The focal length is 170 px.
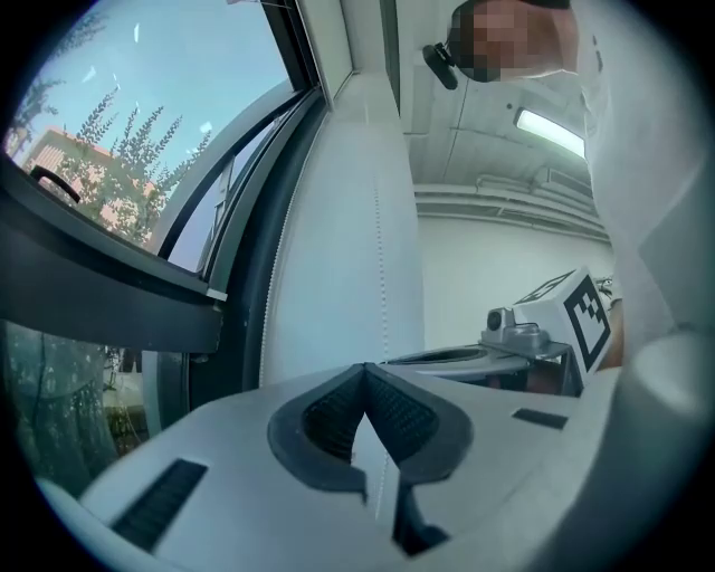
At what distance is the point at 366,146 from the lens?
315 mm

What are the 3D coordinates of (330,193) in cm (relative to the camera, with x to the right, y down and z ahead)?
(-5.5, -17.1, 29.4)

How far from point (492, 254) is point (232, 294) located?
233.0cm

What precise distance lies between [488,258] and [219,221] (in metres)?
2.284

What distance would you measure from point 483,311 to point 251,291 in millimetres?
2002

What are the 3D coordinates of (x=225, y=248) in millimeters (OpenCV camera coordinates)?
(-183, -49, 192)

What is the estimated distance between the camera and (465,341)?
150.2 centimetres

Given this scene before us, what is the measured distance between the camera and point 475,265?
1695 mm

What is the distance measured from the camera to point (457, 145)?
1.280 metres

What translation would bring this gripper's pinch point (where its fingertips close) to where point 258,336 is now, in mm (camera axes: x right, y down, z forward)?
(-151, 22, 103)

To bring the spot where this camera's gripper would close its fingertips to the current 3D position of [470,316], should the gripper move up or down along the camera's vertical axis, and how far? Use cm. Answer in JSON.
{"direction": "down", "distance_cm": 28.8}

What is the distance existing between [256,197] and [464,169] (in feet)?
7.219

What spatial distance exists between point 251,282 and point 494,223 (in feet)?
8.471

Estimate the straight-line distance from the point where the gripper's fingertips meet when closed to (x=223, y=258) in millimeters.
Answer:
226

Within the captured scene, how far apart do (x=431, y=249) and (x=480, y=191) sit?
32.74 inches

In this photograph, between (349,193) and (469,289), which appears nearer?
(349,193)

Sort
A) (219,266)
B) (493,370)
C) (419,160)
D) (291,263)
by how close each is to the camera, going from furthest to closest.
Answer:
(419,160) → (291,263) → (219,266) → (493,370)

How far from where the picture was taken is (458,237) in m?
1.818

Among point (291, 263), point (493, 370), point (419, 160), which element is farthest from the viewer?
point (419, 160)

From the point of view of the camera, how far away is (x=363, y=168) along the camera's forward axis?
30.0 centimetres

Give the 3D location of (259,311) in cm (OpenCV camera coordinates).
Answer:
(-14.3, 3.9, 22.0)

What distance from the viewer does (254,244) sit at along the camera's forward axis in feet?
0.771

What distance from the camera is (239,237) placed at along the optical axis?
21.6cm

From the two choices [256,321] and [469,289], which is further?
[469,289]

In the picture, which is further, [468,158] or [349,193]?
[468,158]

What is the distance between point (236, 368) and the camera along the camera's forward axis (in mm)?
184

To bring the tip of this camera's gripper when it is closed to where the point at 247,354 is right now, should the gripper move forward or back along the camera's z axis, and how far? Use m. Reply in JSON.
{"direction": "forward", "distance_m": 0.082}
